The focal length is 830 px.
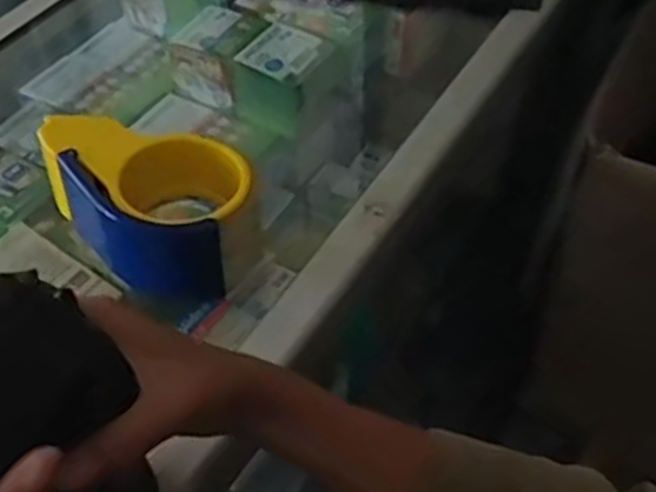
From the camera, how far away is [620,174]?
2.051 ft

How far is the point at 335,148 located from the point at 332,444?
1.334ft

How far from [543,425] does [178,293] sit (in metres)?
0.563

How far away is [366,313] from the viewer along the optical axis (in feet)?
2.981

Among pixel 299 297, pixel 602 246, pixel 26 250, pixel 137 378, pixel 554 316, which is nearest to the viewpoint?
pixel 137 378

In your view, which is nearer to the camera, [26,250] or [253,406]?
[253,406]

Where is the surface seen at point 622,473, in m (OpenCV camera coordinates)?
(0.318, 0.247, 0.906)

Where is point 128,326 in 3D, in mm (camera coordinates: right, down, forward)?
(-82, 33, 337)

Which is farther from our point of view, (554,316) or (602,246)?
(554,316)

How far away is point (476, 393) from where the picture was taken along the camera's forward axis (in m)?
0.925

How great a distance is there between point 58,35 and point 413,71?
1.472ft

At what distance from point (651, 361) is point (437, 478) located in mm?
427

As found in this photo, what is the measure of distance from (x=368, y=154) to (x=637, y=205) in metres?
0.237

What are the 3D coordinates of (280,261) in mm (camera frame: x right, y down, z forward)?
(-38, 13, 671)

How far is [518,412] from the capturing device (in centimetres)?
91.9

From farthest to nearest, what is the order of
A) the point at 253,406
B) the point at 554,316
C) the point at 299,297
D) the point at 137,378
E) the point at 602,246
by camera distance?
the point at 554,316 → the point at 602,246 → the point at 299,297 → the point at 253,406 → the point at 137,378

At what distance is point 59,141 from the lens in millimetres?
482

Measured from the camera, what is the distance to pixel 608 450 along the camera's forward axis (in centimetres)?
88.8

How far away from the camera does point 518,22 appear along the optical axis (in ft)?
2.221

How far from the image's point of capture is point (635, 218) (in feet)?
2.141

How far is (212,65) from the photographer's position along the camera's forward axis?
0.676 metres

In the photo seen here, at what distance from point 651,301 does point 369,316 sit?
0.309 metres

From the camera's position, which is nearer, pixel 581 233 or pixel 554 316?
pixel 581 233
